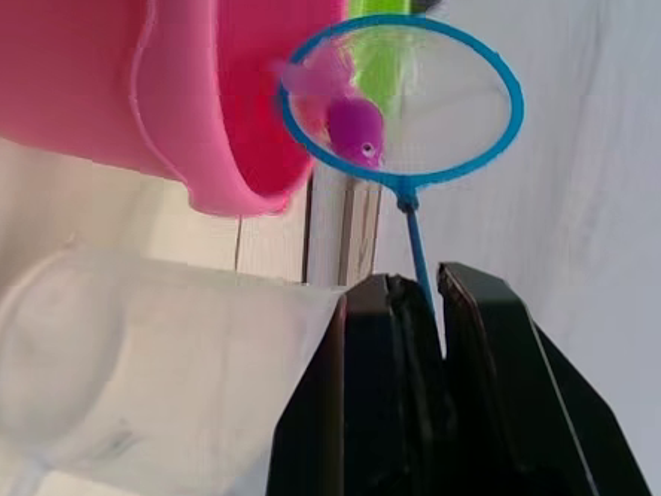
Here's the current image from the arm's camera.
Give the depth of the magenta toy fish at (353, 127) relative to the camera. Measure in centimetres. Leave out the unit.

17.0

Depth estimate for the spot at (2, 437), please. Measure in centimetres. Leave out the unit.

23.0

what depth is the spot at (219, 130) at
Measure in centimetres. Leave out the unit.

16.1

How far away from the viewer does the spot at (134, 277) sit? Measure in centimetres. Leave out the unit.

24.1

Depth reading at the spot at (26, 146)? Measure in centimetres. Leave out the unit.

21.3

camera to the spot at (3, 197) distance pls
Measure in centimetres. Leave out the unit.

21.0

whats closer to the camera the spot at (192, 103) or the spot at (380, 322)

spot at (380, 322)

